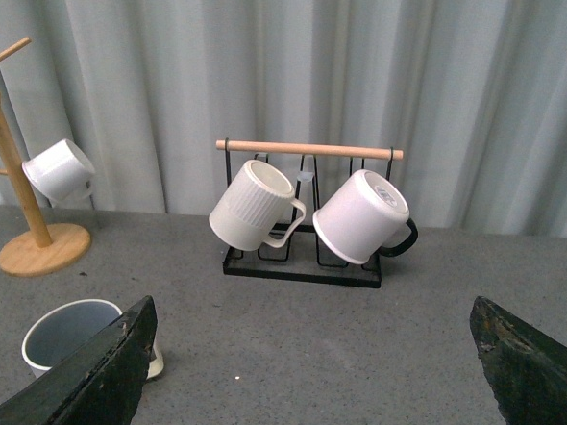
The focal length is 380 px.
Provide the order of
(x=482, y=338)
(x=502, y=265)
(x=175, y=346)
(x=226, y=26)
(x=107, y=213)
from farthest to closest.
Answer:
(x=107, y=213), (x=502, y=265), (x=226, y=26), (x=175, y=346), (x=482, y=338)

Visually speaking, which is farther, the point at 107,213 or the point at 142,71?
the point at 107,213

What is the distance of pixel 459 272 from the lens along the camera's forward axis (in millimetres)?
569

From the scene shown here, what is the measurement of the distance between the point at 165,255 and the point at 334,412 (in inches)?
13.68

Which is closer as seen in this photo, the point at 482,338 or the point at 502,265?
the point at 482,338

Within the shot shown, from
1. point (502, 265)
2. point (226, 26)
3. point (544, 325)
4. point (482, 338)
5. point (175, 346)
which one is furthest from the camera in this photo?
point (502, 265)

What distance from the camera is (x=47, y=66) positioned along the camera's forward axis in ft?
1.93

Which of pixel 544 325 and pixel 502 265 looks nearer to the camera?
pixel 544 325

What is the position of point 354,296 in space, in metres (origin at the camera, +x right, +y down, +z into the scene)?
(0.095, 0.114, 0.518)

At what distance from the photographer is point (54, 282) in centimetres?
53.6

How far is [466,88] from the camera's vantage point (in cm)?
57.4

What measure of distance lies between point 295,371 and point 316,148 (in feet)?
0.92

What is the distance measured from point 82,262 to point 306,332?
14.19 inches

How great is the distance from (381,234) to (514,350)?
383mm

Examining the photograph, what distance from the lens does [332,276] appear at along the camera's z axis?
535 mm

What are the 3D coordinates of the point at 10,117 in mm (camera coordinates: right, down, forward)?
(-455, -158, 622)

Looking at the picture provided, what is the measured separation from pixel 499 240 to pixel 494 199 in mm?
74

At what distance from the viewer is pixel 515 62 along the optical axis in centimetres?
57.4

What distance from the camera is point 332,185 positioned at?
1.942ft

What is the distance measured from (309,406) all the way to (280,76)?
456 mm

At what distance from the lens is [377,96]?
0.59m

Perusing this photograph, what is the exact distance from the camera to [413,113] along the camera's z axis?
2.056 ft

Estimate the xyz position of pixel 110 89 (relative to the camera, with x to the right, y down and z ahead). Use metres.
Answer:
(-0.265, -0.188, 0.581)
